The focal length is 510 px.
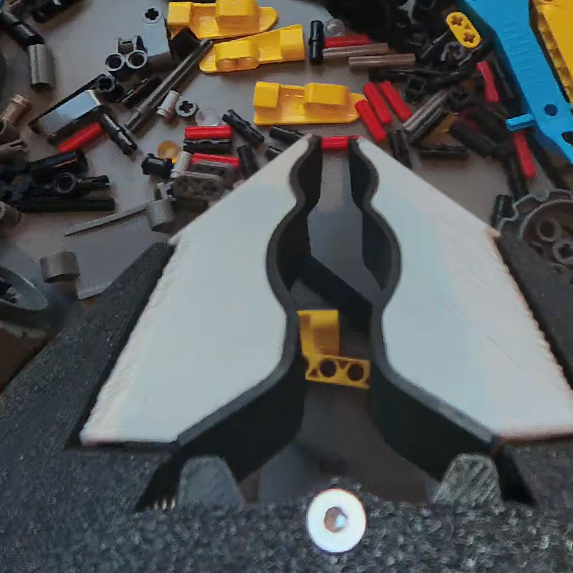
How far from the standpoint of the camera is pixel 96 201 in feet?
0.567

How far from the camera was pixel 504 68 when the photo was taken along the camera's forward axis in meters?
0.159

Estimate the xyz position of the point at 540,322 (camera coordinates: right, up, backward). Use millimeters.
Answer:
(39, -5, -78)

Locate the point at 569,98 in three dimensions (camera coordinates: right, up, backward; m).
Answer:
(0.093, 0.062, -0.152)

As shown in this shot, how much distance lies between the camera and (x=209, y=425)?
0.070m

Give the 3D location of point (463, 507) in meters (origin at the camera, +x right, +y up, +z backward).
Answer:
(0.019, -0.022, -0.057)

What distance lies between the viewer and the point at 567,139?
0.489ft

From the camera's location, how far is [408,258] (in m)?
0.091

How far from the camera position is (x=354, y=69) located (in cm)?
16.9

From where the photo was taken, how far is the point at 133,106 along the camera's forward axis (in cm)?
17.9

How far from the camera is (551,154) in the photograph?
0.523ft

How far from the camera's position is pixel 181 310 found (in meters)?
0.085
